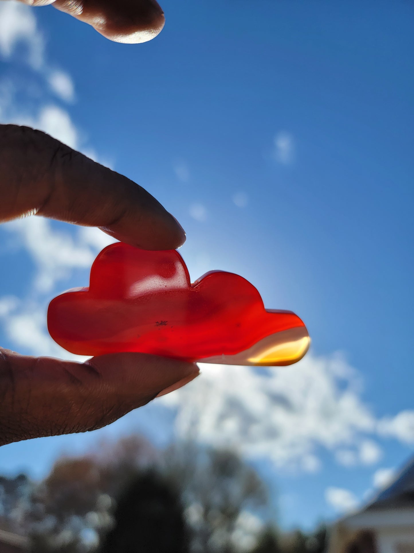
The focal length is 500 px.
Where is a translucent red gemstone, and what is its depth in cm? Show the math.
Pixel: (173, 313)
Edge pixels: (56, 297), (308, 335)
Size in pixels = √((308 − 56)² + (335 − 297)²) = 255 px
Physical size ≈ 5.8 cm
Depth = focal length × physical size ÷ size in pixels = 500 × 5.8 ÷ 255 = 11.4 cm
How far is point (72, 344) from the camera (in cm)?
11.4
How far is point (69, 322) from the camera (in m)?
0.113
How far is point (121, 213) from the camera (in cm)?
8.9
